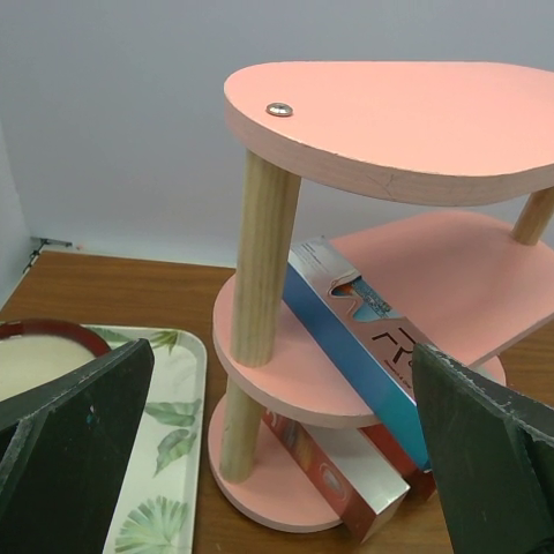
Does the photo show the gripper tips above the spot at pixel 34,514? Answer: yes
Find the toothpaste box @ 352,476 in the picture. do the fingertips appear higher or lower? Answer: higher
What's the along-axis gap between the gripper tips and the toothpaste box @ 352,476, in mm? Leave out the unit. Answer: 45
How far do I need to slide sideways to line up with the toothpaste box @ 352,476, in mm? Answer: right: 48
